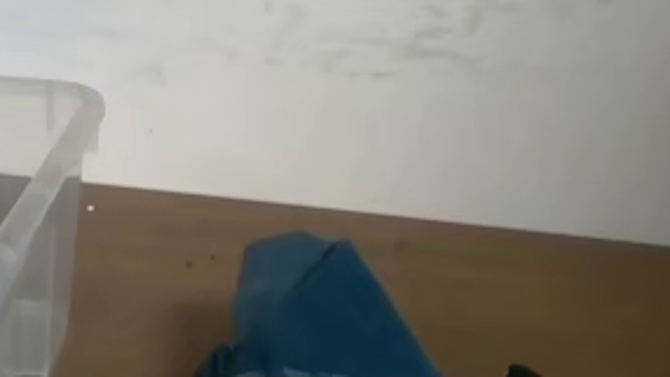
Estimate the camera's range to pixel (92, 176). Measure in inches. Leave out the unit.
24.3
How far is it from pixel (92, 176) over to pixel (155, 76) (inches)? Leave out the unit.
4.1
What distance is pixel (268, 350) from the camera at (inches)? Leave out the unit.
12.7
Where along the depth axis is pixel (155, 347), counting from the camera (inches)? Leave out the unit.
16.7
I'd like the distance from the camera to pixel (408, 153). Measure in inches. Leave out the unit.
24.9
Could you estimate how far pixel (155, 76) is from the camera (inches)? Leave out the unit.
23.3
